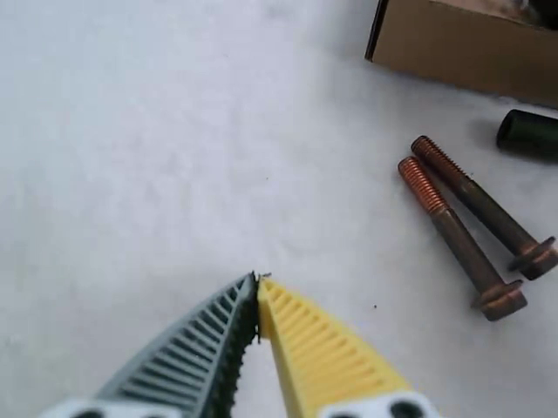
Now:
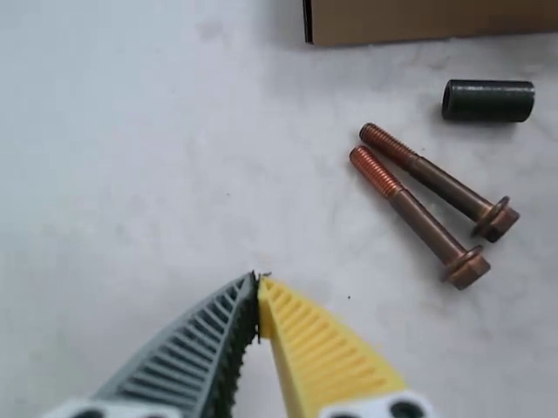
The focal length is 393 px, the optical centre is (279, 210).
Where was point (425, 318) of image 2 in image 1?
[451, 344]
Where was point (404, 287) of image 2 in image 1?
[434, 309]
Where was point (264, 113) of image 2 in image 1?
[315, 108]
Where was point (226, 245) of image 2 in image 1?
[257, 233]
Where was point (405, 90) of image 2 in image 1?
[462, 111]
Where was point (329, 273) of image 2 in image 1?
[359, 280]
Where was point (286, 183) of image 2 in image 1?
[328, 182]
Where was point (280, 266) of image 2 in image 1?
[309, 265]
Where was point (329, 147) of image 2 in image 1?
[376, 154]
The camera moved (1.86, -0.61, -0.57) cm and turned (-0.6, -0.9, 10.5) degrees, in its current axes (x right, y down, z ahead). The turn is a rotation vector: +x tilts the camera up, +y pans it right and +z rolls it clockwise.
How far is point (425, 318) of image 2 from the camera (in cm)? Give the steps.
Match in image 1: (451, 344)
Lens distortion: small
Corrected for the turn = (451, 344) rotated by (0.6, 0.9, -10.5) degrees = (479, 306)
Disparity in x = 479 − 425 = 54 px
Pixels from centre = 479 − 279 = 200 px
Depth = (focal length × move right − pixels from centre × move ahead) ÷ disparity = (393 × 1.86 − 200 × (-0.57)) ÷ 54 = (730.98 − (-114)) ÷ 54 = 844.98 ÷ 54 = 15.6 cm
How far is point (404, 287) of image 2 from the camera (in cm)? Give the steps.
Match in image 1: (434, 309)
Lens distortion: small
Corrected for the turn = (434, 309) rotated by (0.6, 0.9, -10.5) degrees = (456, 275)
Disparity in x = 456 − 404 = 52 px
Pixels from centre = 456 − 279 = 177 px
Depth = (focal length × move right − pixels from centre × move ahead) ÷ disparity = (393 × 1.86 − 177 × (-0.57)) ÷ 52 = (730.98 − (-100.89)) ÷ 52 = 831.87 ÷ 52 = 16.0 cm
